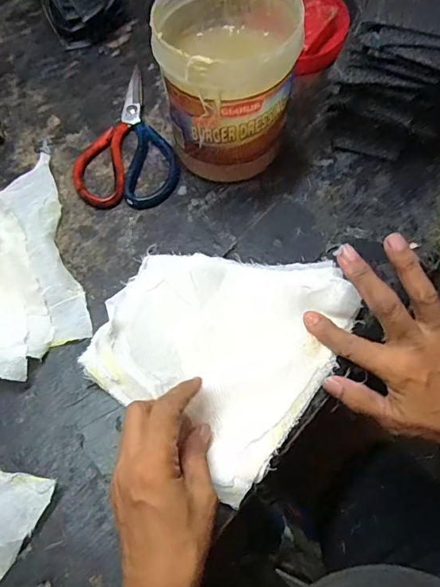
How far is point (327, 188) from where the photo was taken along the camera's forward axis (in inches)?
17.61

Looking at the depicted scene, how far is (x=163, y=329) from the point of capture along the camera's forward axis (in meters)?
0.346

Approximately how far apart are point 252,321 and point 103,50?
1.299 feet

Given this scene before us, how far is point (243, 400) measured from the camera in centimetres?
34.0

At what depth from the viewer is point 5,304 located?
0.385m

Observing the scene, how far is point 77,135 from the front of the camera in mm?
490

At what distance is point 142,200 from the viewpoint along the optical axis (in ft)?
1.459

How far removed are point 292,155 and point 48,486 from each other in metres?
0.375

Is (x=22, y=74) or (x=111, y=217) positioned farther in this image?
(x=22, y=74)

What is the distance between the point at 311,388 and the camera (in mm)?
348

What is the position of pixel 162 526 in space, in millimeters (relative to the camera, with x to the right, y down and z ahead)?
(-34, 135, 245)

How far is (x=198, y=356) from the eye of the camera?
1.142 ft

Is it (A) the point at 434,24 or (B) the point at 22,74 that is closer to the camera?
(A) the point at 434,24

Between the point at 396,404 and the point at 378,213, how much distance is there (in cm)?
19.2

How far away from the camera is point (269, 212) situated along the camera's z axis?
1.436 feet

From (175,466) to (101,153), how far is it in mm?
343

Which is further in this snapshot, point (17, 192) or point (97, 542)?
point (17, 192)

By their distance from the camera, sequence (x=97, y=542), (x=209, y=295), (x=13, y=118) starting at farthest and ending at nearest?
(x=13, y=118) → (x=209, y=295) → (x=97, y=542)

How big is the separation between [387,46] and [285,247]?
6.92 inches

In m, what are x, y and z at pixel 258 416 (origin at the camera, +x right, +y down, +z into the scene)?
(0.029, 0.095, 0.334)

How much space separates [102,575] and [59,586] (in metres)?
0.032

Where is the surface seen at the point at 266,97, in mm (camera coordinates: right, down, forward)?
(37, -154, 375)

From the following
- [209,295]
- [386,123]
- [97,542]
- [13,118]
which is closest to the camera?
[97,542]
